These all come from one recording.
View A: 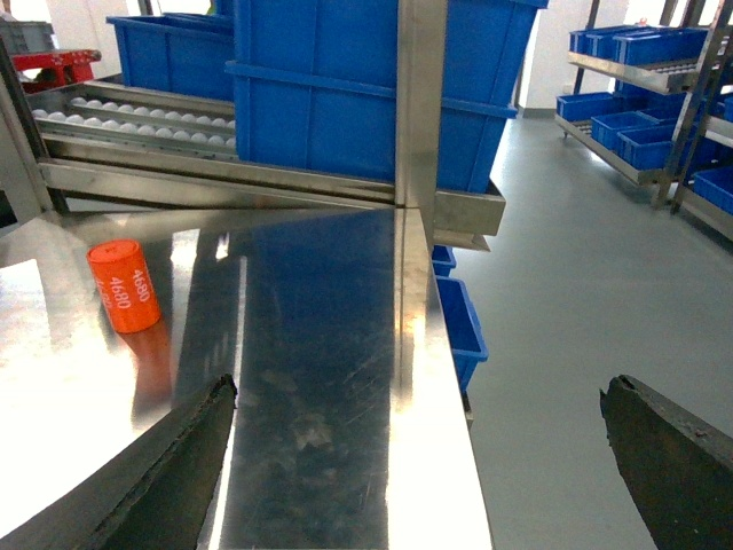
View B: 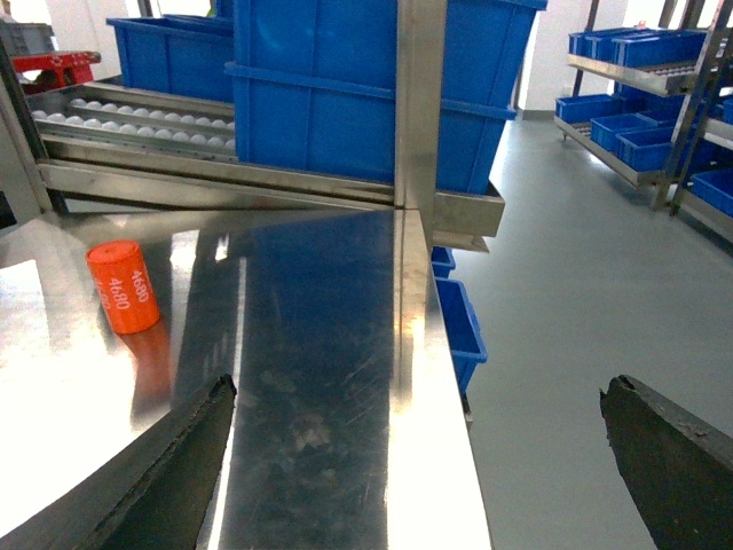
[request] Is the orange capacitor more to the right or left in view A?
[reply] left
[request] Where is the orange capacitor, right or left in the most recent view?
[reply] left
